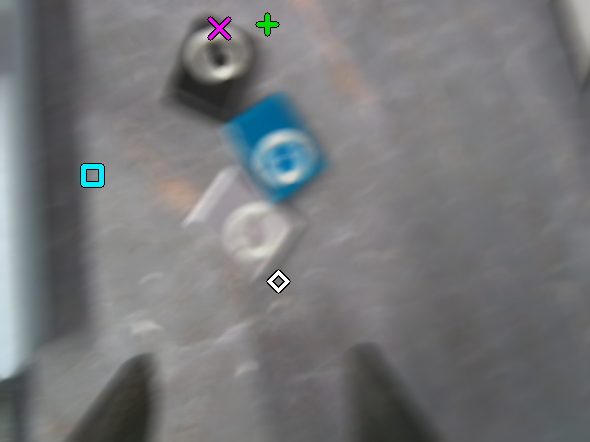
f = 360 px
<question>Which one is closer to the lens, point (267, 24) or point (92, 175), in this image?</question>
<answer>Point (92, 175) sits closer.</answer>
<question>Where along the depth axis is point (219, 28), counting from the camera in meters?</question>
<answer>Roughly 0.151m.</answer>
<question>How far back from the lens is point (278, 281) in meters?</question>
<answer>Roughly 0.171m from the viewpoint.</answer>
